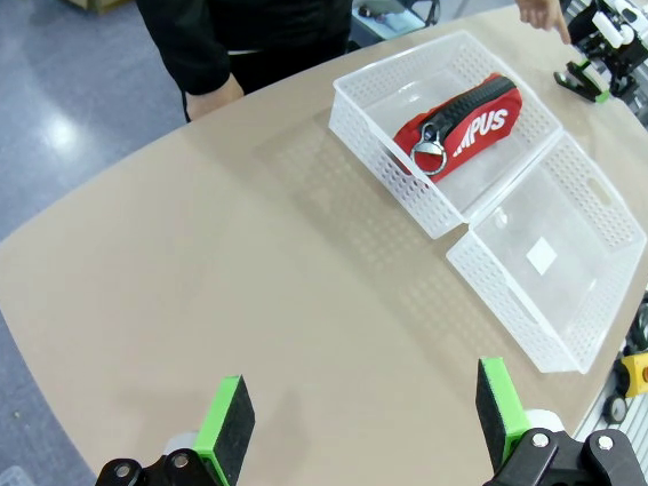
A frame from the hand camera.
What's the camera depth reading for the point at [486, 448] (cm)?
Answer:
Approx. 39 centimeters.
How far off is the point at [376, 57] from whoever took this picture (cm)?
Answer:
Approx. 58 centimeters.
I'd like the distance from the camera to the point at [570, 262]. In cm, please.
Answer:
Approx. 53 centimeters.
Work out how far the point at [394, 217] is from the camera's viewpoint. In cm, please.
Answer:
Approx. 48 centimeters.
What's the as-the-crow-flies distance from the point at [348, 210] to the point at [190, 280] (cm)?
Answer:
Approx. 19 centimeters.
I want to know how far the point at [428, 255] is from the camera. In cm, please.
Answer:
Approx. 47 centimeters.
